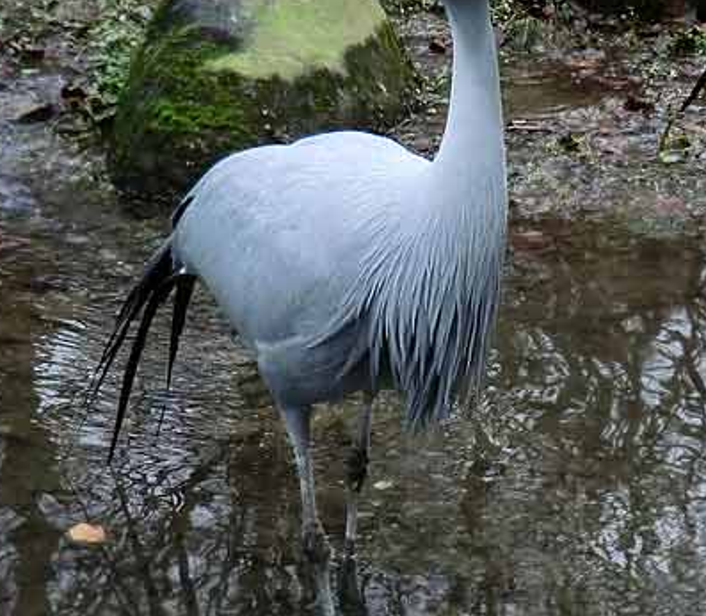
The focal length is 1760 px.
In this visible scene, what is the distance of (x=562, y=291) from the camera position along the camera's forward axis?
239 inches

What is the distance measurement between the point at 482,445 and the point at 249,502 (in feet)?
2.31

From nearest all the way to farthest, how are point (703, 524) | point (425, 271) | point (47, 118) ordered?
1. point (425, 271)
2. point (703, 524)
3. point (47, 118)

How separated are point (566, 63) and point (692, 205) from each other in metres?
1.47

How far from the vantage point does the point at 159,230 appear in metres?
6.50

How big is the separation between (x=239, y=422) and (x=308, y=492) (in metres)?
0.92

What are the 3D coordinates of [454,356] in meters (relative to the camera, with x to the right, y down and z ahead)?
(0.24, 0.12, 4.16)

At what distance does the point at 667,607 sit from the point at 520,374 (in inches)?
49.6

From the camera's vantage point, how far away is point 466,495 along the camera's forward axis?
491 cm

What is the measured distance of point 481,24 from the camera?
3.64 m

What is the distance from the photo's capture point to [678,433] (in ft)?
17.3

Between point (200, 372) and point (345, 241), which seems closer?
point (345, 241)

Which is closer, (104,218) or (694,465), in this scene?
(694,465)

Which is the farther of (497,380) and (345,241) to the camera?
(497,380)

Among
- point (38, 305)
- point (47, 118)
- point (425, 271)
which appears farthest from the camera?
point (47, 118)

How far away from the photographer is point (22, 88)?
7388 millimetres

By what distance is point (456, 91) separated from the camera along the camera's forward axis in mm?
3722

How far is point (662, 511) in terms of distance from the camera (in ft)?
16.0

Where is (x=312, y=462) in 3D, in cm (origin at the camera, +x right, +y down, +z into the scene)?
(-11, 44, 499)

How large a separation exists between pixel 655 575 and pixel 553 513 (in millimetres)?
357

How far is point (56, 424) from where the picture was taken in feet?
17.2

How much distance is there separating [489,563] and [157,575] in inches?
34.2

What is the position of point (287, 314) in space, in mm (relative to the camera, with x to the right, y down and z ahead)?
(-158, 15, 4284)
